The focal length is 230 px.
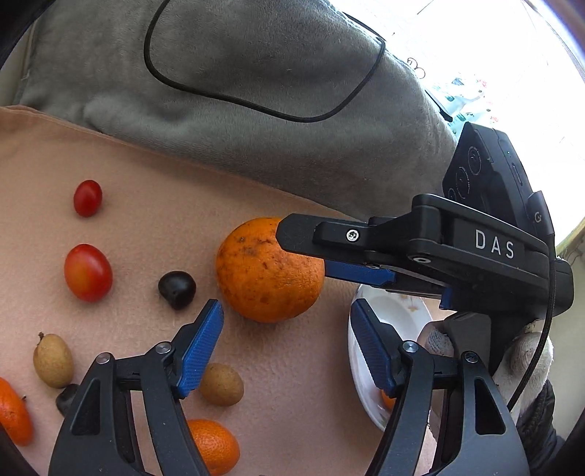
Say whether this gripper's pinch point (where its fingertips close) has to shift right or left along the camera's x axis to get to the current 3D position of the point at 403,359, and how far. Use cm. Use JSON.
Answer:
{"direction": "right", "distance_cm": 4.3}

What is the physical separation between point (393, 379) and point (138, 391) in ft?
0.420

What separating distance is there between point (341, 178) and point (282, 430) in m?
0.222

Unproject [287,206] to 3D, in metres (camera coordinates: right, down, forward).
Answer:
(0.000, -0.039, 0.233)

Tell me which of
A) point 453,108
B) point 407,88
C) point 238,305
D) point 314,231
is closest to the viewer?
point 314,231

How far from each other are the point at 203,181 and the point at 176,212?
46 mm

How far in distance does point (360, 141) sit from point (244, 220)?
0.410 ft

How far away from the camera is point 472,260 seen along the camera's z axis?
1.98 inches

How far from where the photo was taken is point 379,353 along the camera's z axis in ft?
0.245

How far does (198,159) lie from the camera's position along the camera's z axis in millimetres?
174

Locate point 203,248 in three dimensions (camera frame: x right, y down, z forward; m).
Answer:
(-0.063, 0.004, 0.161)

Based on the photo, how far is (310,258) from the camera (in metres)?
0.139

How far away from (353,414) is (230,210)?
0.688 feet

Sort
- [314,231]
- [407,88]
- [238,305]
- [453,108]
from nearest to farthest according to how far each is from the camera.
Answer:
[314,231]
[238,305]
[407,88]
[453,108]

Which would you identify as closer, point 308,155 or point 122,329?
point 122,329

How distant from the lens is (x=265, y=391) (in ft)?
0.415

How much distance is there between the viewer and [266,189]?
0.227m

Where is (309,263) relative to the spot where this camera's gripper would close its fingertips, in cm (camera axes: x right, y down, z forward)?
(1.3, -2.3, 0.7)

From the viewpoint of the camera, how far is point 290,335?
0.162 m

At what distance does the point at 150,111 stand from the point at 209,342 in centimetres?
18.1

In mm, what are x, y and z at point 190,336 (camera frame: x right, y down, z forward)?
(-41, 39, 82)

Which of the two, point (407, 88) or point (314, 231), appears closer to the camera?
point (314, 231)

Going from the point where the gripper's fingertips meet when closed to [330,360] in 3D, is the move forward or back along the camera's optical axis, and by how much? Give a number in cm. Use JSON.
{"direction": "forward", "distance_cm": 3.7}

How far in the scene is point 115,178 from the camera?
0.139 metres

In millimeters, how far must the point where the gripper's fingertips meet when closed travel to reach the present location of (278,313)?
9

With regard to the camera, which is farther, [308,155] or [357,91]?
[308,155]

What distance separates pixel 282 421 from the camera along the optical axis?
118 millimetres
